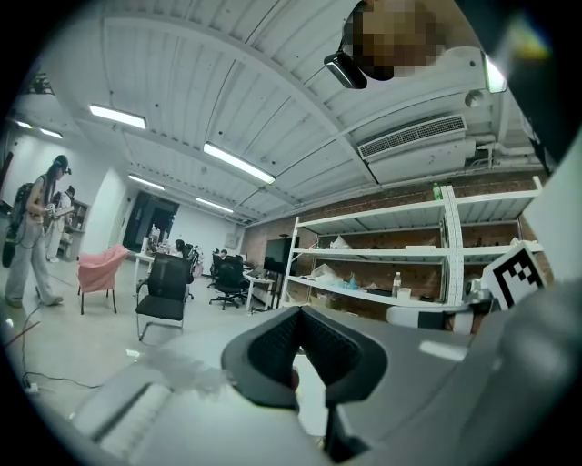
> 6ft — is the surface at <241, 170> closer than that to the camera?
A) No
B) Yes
A)
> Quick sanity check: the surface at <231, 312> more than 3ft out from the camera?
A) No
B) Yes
B)
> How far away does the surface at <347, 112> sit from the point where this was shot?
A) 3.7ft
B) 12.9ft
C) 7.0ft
A)
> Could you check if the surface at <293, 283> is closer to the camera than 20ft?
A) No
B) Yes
B)
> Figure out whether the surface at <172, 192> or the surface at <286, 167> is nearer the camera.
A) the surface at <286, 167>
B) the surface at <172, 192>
A)
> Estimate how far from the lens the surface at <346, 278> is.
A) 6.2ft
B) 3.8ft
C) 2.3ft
A)
